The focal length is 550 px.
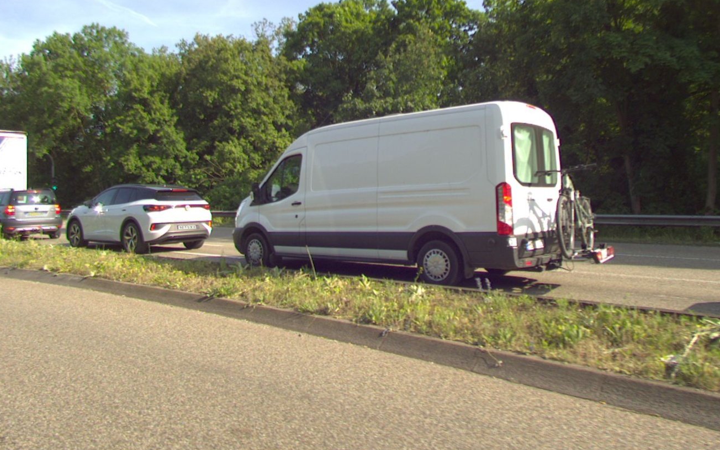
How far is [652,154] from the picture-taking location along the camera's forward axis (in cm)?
1875

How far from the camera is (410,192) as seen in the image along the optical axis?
7521mm

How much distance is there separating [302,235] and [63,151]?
153 feet

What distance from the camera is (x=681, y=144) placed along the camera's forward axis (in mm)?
18811

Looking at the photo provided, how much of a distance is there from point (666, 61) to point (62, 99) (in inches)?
1594

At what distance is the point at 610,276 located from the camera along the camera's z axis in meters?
8.21

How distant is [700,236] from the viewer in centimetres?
1491

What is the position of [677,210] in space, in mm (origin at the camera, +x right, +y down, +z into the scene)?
(11886, -538, 20492)

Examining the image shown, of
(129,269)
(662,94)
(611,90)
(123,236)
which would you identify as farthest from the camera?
(662,94)

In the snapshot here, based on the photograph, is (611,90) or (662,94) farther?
(662,94)

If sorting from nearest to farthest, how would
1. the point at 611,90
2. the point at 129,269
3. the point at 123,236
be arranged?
the point at 129,269, the point at 123,236, the point at 611,90

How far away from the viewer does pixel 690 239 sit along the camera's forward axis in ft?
48.3

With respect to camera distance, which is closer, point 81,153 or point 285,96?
point 285,96

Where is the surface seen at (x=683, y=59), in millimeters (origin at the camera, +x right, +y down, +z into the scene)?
(9735, -4817, 16155)

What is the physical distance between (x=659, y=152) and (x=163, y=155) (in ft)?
107

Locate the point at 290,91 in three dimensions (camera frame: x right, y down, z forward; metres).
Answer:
(-5.94, -11.10, 46.48)

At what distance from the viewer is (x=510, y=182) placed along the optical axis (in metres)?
6.69

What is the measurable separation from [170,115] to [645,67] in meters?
31.7

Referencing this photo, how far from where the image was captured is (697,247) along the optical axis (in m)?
14.3

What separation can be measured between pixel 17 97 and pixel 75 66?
1301 cm

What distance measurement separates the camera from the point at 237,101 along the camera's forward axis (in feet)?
132

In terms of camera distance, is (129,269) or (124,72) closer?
(129,269)

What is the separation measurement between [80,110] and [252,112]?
1268 centimetres
